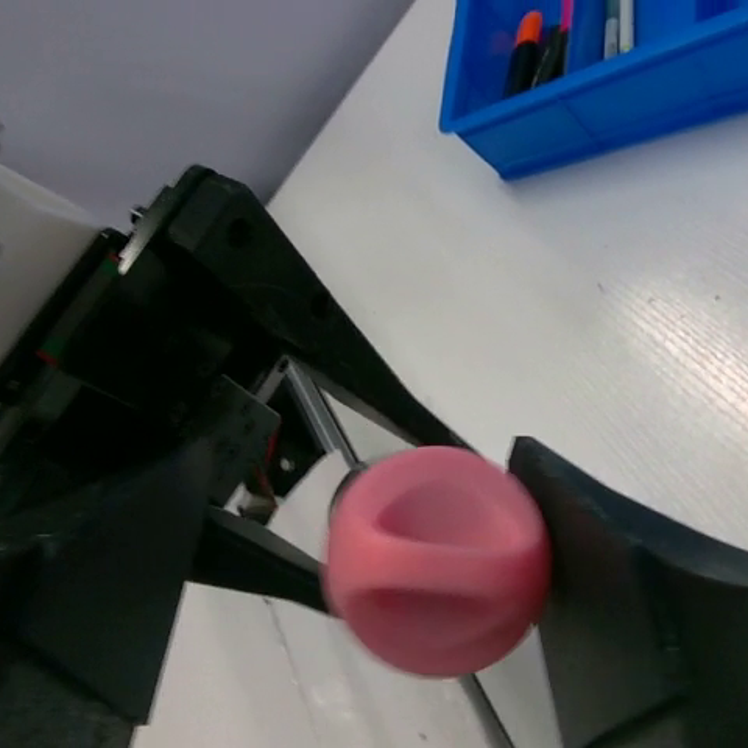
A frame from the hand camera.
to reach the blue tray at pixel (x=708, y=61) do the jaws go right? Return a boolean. True
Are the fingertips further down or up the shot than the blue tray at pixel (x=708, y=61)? Down
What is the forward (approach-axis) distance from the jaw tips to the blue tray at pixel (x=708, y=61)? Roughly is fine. About 29 cm
